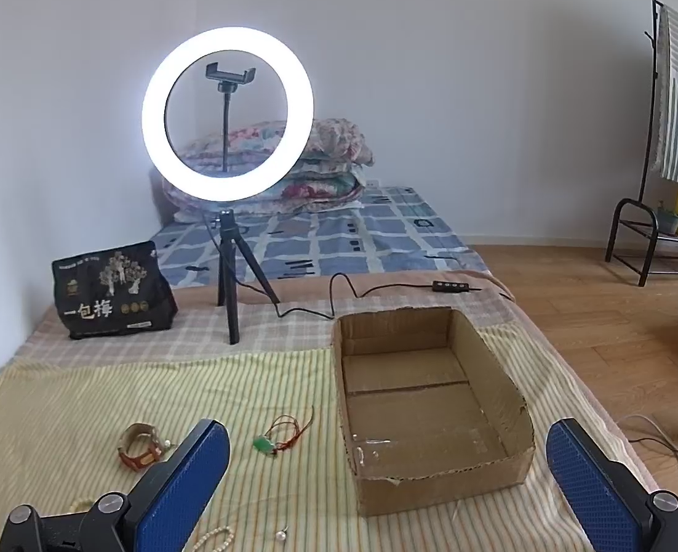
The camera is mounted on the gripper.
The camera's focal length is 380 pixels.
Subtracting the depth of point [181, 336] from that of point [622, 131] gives 38.4in.
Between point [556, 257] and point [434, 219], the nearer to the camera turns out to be point [434, 219].
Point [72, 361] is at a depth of 20.0in.
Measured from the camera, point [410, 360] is 18.9in away.
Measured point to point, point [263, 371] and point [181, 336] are 7.4in apart.
